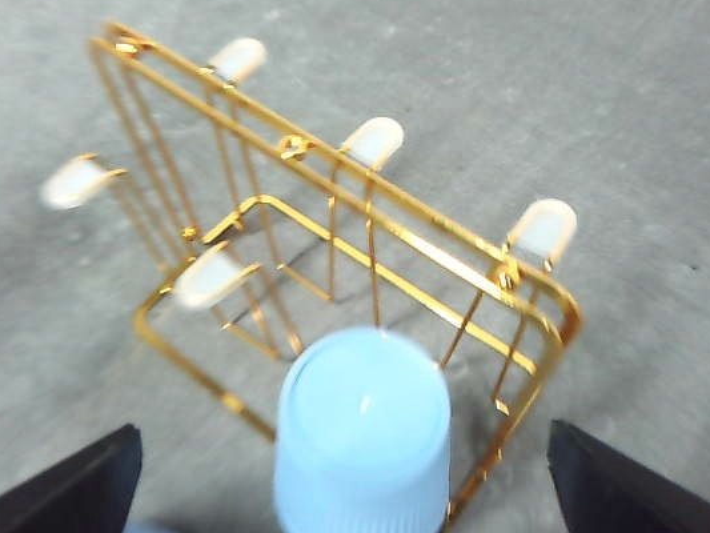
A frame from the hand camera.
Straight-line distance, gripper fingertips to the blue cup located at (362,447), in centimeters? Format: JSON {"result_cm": 6.8}
